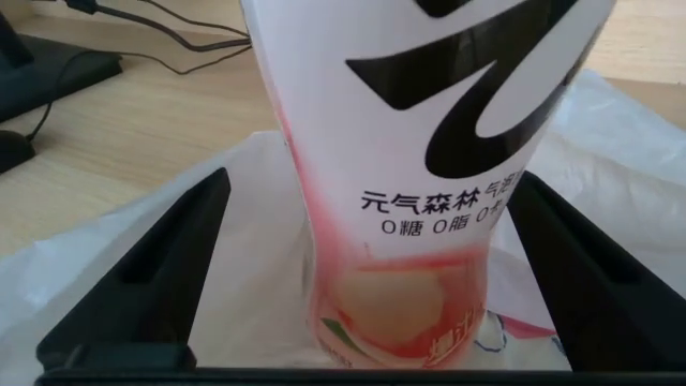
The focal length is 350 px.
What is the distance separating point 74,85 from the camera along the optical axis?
0.299m

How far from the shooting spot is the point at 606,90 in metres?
0.264

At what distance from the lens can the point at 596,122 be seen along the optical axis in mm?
239

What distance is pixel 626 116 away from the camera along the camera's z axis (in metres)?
0.238

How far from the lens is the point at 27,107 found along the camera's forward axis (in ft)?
0.919

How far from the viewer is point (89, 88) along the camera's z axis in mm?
306
